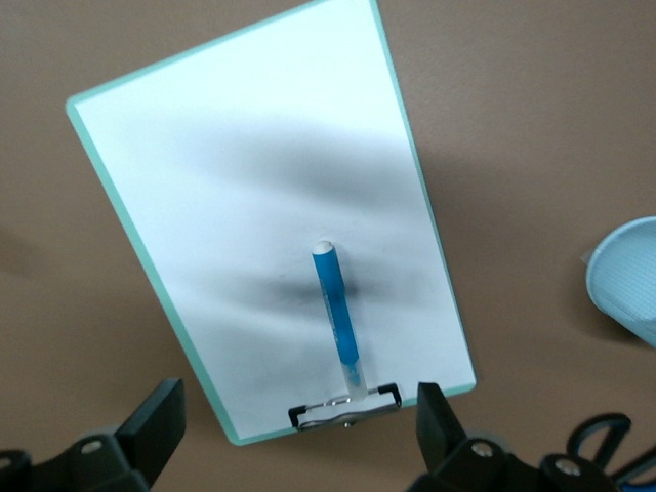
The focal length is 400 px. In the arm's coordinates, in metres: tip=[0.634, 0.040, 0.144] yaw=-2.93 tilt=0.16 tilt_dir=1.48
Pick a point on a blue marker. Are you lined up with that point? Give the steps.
Blue marker: at (324, 253)
Spot straight below the gripper: (322, 280)
Error right in the image ≈ 0.001 m
Error up in the image ≈ 0.021 m
Image right, in the arm's axes = (cos(yaw), sin(yaw)) = (cos(-2.93), sin(-2.93)) = (-0.978, -0.210)
Image up, in the arm's axes = (-sin(yaw), cos(yaw)) = (0.210, -0.978)
Move = error right × image right + error up × image up = 0.001 × (-0.978, -0.210) + 0.021 × (0.210, -0.978) = (0.003, -0.021) m
New position = tip + move = (0.634, 0.040) + (0.003, -0.021) = (0.637, 0.019) m
Distance to move = √(0.003² + (-0.021)²) = 0.021 m
Lined up (within 0.02 m)? 0.021 ≥ 0.02, so no
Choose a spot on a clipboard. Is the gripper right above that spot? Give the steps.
Clipboard: at (260, 144)
Spot straight below the gripper: (322, 280)
Error right in the image ≈ -0.043 m
Error up in the image ≈ 0.097 m
Image right, in the arm's axes = (cos(yaw), sin(yaw)) = (cos(-2.93), sin(-2.93)) = (-0.978, -0.210)
Image up, in the arm's axes = (-sin(yaw), cos(yaw)) = (0.210, -0.978)
Move = error right × image right + error up × image up = -0.043 × (-0.978, -0.210) + 0.097 × (0.210, -0.978) = (0.062, -0.086) m
New position = tip + move = (0.634, 0.040) + (0.062, -0.086) = (0.696, -0.046) m
Distance to move = √(0.062² + (-0.086)²) = 0.106 m
Lined up (within 0.02 m)? 0.106 ≥ 0.02, so no
